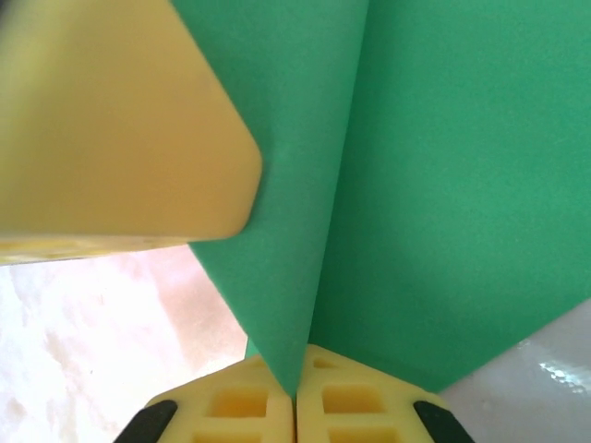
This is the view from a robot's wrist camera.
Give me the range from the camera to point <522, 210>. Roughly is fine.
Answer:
roughly 9 cm
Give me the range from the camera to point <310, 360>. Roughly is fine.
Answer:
roughly 8 cm
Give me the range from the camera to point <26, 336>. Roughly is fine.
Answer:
roughly 15 cm
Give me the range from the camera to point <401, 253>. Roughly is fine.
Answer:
roughly 10 cm
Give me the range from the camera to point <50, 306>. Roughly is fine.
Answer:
roughly 15 cm
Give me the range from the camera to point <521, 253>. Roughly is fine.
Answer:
roughly 9 cm
